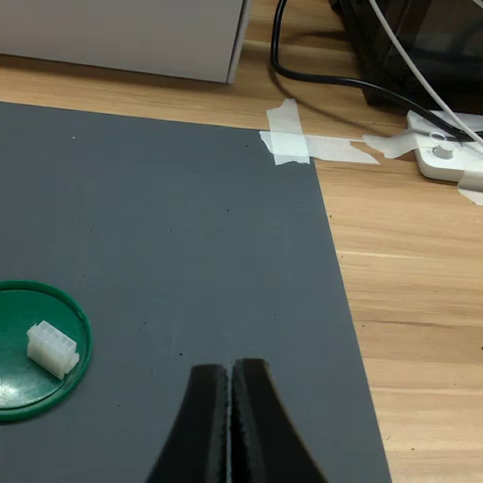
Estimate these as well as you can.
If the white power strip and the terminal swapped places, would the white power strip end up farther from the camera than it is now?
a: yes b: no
b
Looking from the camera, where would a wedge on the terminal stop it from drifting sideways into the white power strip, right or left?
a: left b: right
b
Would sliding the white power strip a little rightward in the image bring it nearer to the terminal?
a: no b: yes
a
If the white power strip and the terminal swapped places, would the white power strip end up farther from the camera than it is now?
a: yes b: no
b
